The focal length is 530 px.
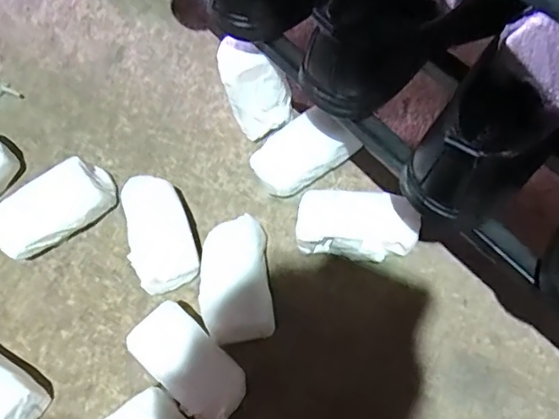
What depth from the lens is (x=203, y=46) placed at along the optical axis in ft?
2.185

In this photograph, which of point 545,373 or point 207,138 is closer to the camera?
point 545,373

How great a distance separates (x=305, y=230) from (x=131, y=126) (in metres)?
0.256

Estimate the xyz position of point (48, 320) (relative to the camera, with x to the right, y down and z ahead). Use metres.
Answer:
(-0.238, 0.114, 0.550)

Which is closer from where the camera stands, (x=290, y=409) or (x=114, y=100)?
(x=290, y=409)

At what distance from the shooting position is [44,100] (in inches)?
25.48

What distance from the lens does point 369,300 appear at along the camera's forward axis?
20.06 inches

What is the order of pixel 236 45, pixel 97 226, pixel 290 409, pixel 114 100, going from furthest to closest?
1. pixel 114 100
2. pixel 97 226
3. pixel 236 45
4. pixel 290 409

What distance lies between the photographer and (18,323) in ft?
1.801

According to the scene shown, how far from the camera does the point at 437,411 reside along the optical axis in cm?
48.7

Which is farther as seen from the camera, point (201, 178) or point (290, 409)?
point (201, 178)

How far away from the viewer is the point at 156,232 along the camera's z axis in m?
0.524

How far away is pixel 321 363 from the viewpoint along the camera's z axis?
19.25 inches

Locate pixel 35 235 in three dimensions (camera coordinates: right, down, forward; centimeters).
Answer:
(-24.6, 2.6, 53.7)

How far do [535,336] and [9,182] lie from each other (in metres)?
0.575

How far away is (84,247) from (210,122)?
0.649 feet

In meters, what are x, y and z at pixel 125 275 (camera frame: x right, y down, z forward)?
(-0.161, 0.069, 0.558)

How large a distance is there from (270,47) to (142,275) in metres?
0.249

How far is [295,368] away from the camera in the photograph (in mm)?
487

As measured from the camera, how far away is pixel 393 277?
52.4cm

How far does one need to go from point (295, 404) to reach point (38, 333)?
10.77 inches

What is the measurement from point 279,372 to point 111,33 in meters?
0.474

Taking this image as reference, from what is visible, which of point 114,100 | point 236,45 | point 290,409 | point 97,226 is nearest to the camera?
point 290,409
